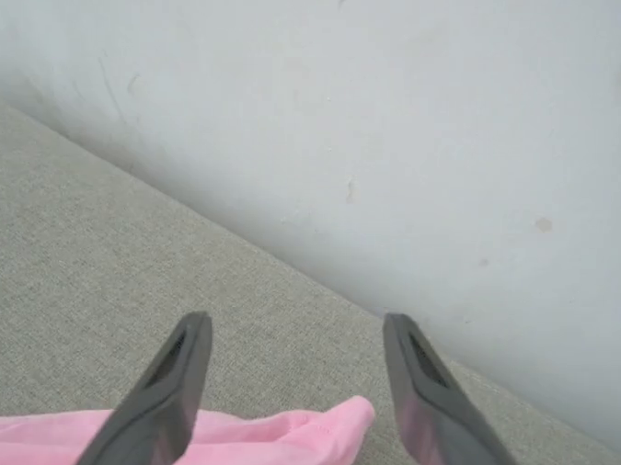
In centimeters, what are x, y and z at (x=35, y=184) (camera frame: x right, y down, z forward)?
(-20.3, -3.6, 33.1)

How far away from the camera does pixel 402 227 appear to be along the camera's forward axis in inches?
13.31

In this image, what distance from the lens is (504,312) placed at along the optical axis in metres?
0.33

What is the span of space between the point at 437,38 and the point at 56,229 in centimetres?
26.0

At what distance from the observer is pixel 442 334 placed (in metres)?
0.38

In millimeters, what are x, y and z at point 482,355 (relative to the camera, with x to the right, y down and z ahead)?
(141, 102, 372)

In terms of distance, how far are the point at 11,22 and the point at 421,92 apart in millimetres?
416

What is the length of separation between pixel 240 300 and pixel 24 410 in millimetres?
126

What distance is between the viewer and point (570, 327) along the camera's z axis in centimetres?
31.0

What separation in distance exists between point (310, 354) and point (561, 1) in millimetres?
211

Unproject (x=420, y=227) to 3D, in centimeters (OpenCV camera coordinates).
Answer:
(7.8, -0.3, 32.9)

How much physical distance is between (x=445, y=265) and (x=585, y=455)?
146 millimetres

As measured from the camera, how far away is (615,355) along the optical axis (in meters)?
0.30

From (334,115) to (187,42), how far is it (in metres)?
0.13

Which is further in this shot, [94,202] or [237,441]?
[94,202]

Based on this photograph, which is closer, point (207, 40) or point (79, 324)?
point (79, 324)

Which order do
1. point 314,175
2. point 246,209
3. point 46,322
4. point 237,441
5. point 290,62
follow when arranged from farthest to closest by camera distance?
point 246,209 → point 314,175 → point 290,62 → point 46,322 → point 237,441

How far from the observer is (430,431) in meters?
0.08

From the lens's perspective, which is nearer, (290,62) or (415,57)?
(415,57)

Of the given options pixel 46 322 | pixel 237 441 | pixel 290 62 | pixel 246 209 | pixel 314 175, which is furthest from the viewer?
pixel 246 209

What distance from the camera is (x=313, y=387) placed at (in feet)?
0.79

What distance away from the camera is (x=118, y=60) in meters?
0.40

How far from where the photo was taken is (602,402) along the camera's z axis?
13.12 inches
